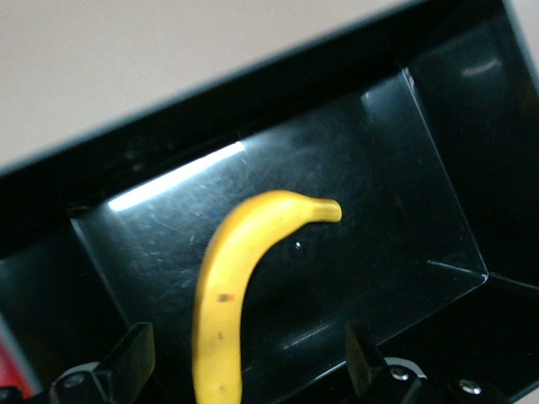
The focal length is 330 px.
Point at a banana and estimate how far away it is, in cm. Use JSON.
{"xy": [232, 286], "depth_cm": 22.7}
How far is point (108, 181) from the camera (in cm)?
23.2
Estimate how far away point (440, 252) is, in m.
0.294
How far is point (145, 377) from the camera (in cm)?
14.0
